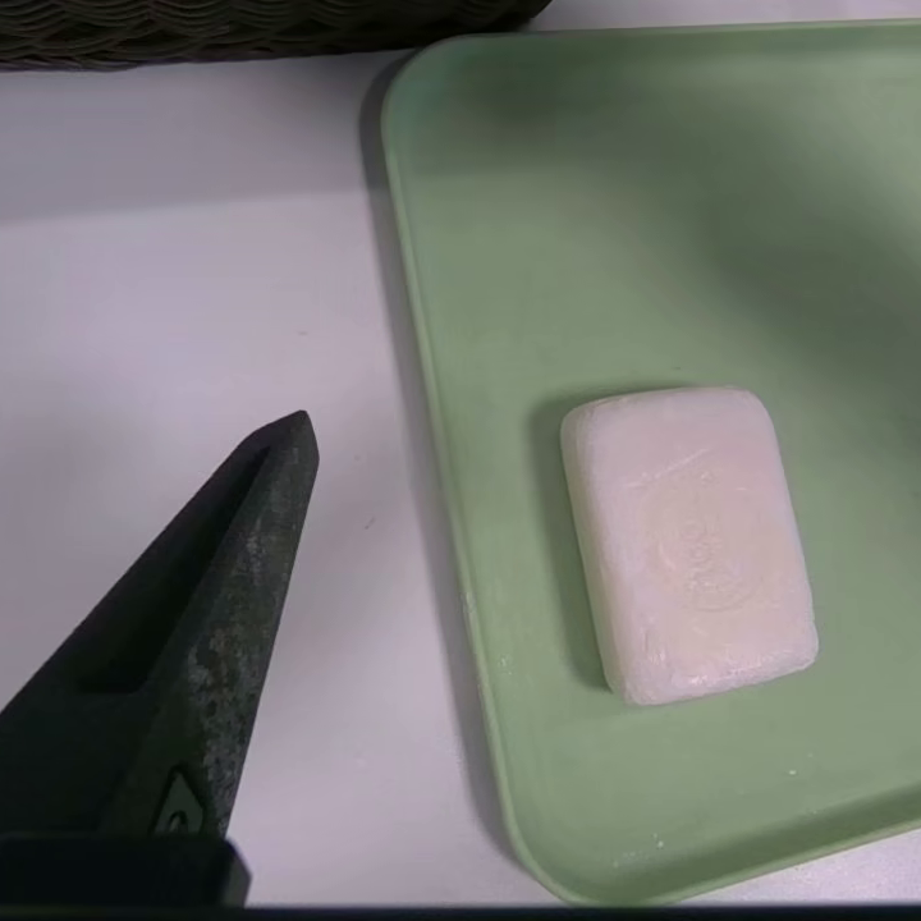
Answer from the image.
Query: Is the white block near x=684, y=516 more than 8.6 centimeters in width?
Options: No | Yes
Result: No
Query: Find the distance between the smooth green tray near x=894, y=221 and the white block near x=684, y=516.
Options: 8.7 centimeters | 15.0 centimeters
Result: 15.0 centimeters
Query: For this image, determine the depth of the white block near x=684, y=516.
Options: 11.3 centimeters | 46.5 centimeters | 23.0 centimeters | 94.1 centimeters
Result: 23.0 centimeters
